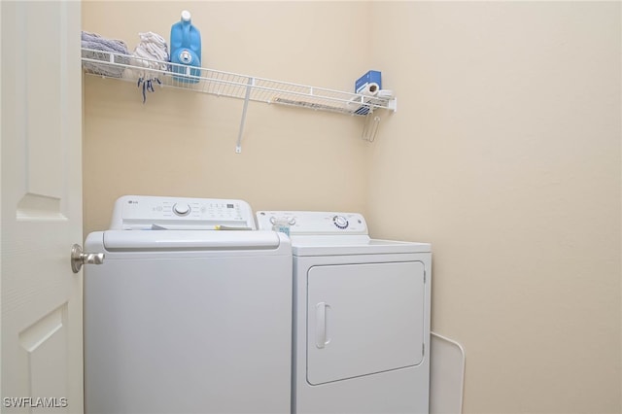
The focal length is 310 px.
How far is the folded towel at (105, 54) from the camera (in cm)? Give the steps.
Edge pixels: (81, 54), (129, 54)
Real size ≈ 21.8 cm
Size in the image = 129 - 81 = 48 px
Depth = focal length × real size / size in the image = 310 × 21.8 / 48 = 140.8 cm
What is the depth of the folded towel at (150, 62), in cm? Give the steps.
Edge pixels: (155, 32), (143, 102)
Real size ≈ 33.5 cm
Size in the image = √((155 - 143)² + (102 - 32)²) = 71 px
Depth = focal length × real size / size in the image = 310 × 33.5 / 71 = 146.3 cm
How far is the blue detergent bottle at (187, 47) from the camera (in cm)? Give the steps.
Edge pixels: (185, 10), (185, 82)
Real size ≈ 35.2 cm
Size in the image = 82 - 10 = 72 px
Depth = focal length × real size / size in the image = 310 × 35.2 / 72 = 151.6 cm
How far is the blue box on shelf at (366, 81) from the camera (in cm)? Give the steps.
Edge pixels: (354, 84), (382, 83)
Real size ≈ 17.1 cm
Size in the image = √((382 - 354)² + (84 - 83)²) = 28 px
Depth = focal length × real size / size in the image = 310 × 17.1 / 28 = 189.3 cm
